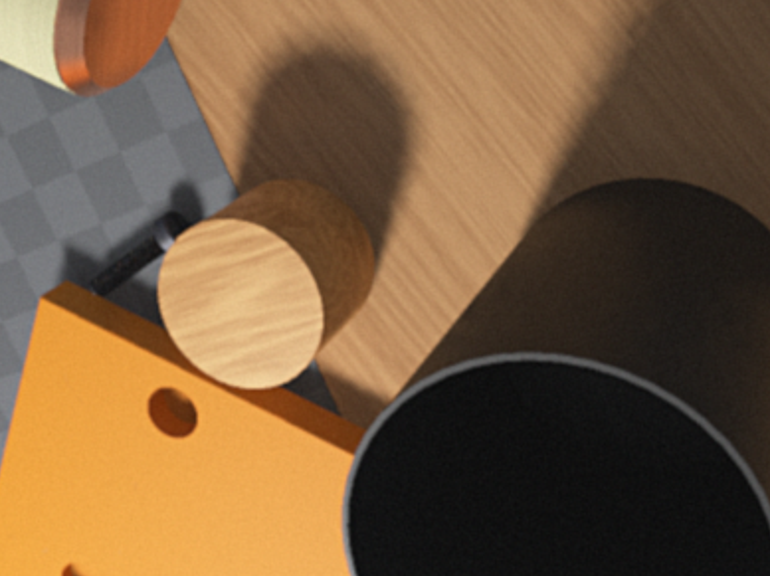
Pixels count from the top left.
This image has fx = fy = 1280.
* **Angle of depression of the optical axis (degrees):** 61
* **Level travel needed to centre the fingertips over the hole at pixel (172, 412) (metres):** 0.16
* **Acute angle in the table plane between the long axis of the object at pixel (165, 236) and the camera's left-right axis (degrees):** 37
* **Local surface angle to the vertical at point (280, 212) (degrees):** 0
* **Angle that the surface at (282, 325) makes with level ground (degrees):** 0
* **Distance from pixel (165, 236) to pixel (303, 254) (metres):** 0.05
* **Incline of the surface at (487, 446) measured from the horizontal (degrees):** 90
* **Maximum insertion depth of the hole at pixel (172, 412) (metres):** 0.01
